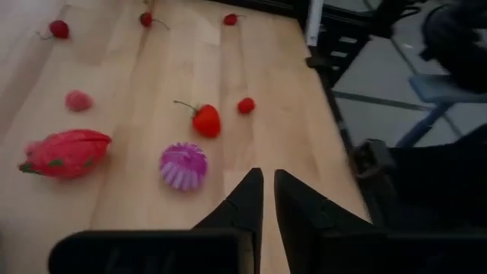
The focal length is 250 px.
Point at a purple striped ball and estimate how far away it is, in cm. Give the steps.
Pixel: (183, 164)
Edge pixels: (159, 166), (207, 166)
Size in pixels = 207 − 159 = 48 px
Physical size ≈ 5.4 cm
Distance from the camera = focal length × physical size / size in pixels = 250 × 5.4 / 48 = 28.1 cm
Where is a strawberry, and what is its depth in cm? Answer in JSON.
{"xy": [207, 125], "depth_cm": 32.9}
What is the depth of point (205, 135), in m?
0.346
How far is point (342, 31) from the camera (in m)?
0.813
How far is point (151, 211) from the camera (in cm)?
27.3
